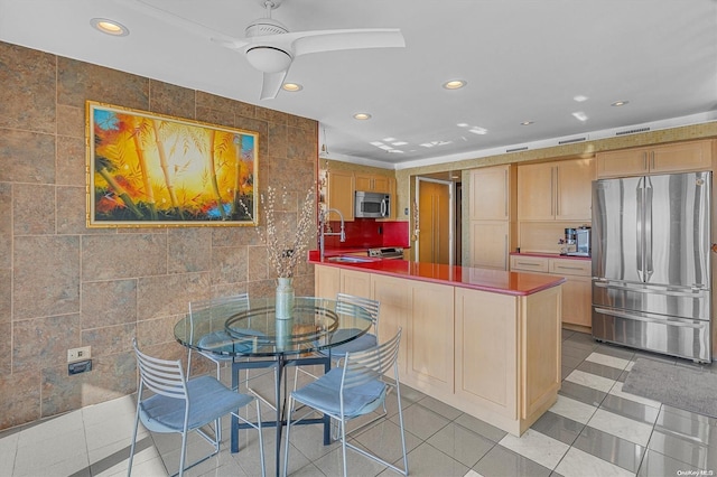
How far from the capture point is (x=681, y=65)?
249 cm

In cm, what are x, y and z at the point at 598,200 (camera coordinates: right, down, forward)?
(276, -43, 403)

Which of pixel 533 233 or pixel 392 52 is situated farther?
pixel 533 233

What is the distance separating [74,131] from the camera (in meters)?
2.50

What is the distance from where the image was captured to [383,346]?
1.77 metres

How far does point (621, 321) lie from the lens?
12.7 ft

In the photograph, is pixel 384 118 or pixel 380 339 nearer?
pixel 380 339

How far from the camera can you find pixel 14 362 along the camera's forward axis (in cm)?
229

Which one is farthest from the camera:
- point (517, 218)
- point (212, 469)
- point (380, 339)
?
point (517, 218)

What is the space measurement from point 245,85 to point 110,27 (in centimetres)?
101

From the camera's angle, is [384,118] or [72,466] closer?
[72,466]

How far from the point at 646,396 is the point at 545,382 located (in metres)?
1.01

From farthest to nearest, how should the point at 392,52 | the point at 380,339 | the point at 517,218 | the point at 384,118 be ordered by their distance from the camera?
1. the point at 517,218
2. the point at 384,118
3. the point at 380,339
4. the point at 392,52

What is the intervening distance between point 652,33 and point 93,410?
4.42 meters

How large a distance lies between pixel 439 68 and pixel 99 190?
8.71 ft

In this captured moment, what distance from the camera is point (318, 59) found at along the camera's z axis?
2461 mm

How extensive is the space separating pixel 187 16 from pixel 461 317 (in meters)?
2.51

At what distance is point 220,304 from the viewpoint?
2.79 meters

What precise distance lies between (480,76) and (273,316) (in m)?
2.35

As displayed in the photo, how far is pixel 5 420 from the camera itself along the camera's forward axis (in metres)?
2.28

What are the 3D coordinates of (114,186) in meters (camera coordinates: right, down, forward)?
(-1.84, -0.39, 2.64)

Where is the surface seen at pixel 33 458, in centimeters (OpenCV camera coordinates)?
(-187, 127, 202)

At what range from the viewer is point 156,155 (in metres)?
2.82
